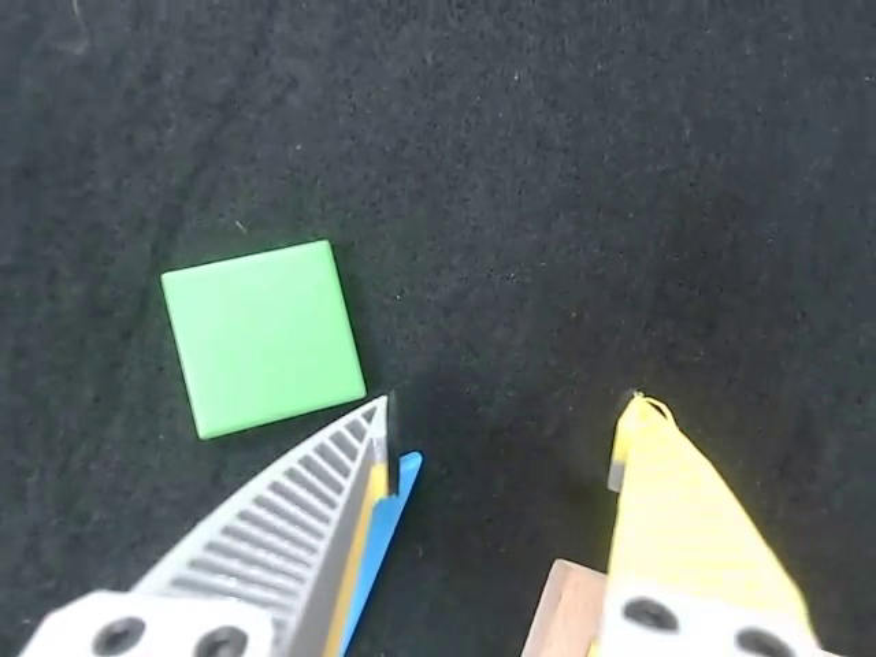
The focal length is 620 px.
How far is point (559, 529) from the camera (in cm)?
14.5
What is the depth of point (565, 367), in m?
0.148
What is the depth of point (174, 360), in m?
0.133
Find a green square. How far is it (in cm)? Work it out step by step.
Location: (263, 334)
Opposite edges: (179, 357), (347, 317)
Apparent size = √((347 − 179)² + (357 − 317)²) = 173 px
Real size ≈ 3.4 cm
Depth = focal length × real size ÷ apparent size = 620 × 3.4 ÷ 173 = 12.2 cm
